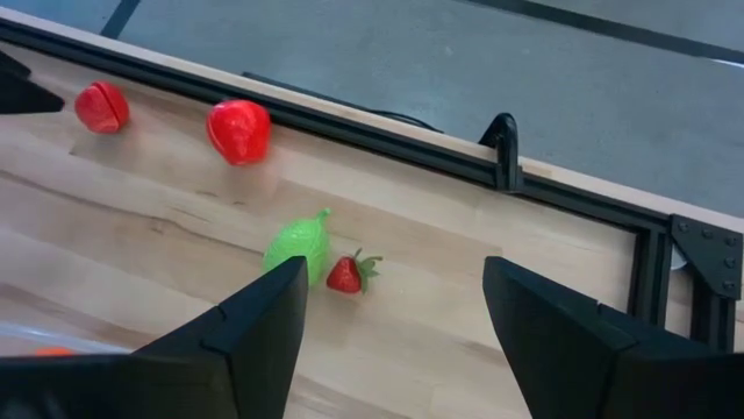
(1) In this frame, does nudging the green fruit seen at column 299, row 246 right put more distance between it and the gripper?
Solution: no
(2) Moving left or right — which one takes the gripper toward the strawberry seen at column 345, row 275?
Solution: left
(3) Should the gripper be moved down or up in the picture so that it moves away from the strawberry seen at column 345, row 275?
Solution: up
